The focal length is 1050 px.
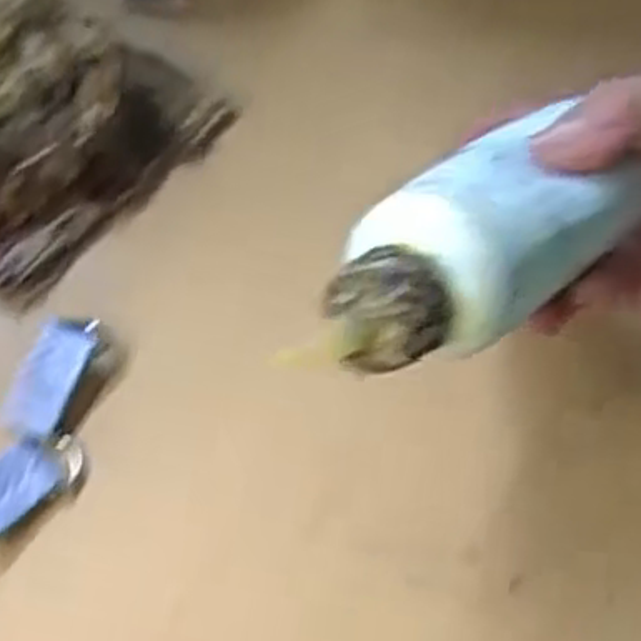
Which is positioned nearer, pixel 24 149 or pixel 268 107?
pixel 24 149

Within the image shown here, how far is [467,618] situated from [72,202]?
198 mm

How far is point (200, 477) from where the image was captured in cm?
34.6

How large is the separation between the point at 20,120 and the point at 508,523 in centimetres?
21.1

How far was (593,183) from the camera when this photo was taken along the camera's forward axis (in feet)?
0.99

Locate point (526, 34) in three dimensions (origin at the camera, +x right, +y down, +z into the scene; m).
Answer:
(0.080, -0.113, 0.466)

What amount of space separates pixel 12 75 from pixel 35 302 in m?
0.07

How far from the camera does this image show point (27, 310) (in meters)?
0.36

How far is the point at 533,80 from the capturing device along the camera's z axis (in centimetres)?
46.3

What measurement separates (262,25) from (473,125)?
94mm

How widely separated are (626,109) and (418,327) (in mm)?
92

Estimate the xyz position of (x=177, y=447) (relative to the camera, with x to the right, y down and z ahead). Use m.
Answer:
(-0.048, 0.042, 0.349)

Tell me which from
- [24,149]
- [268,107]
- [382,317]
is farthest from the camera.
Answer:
[268,107]

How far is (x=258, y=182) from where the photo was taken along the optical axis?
0.41m

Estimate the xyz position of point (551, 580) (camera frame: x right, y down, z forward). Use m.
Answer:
(0.076, 0.086, 0.352)

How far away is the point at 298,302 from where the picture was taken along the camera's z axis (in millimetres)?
390

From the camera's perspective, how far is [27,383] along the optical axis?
13.62 inches

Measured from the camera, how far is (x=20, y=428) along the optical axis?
340 mm

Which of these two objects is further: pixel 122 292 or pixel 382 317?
pixel 122 292

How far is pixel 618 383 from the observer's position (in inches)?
15.28

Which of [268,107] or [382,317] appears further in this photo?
[268,107]

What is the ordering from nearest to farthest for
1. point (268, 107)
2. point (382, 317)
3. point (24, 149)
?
point (382, 317), point (24, 149), point (268, 107)

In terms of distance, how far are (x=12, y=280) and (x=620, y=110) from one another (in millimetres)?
196
